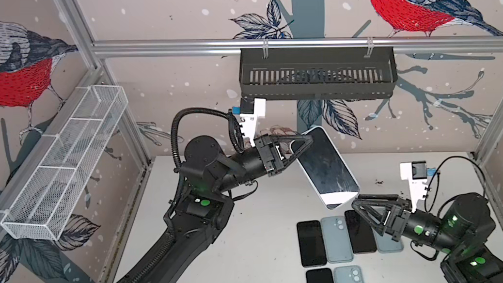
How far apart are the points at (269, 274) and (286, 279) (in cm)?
4.7
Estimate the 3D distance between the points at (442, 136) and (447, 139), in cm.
1.9
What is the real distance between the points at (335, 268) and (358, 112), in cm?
52.6
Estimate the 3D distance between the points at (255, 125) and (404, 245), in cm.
60.6
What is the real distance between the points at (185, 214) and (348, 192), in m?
0.294
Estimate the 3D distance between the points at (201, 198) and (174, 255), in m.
0.129
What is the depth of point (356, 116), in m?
1.188
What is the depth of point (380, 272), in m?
0.968
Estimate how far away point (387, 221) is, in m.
0.627
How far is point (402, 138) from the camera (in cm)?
125.0
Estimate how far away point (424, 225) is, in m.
0.632
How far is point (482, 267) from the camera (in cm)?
58.0
